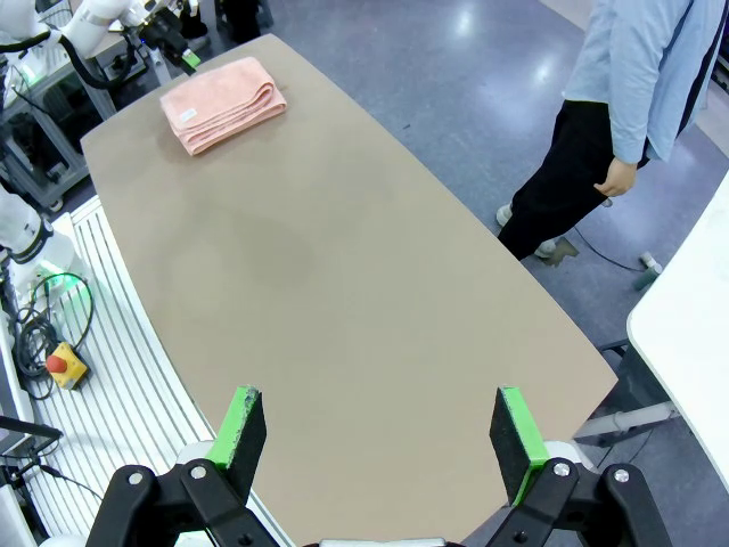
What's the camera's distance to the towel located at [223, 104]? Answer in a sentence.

I'd estimate 82.8cm.

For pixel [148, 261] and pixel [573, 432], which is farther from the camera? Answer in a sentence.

Pixel [148, 261] lies farther out.

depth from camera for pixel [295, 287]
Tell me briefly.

69.2cm from the camera.

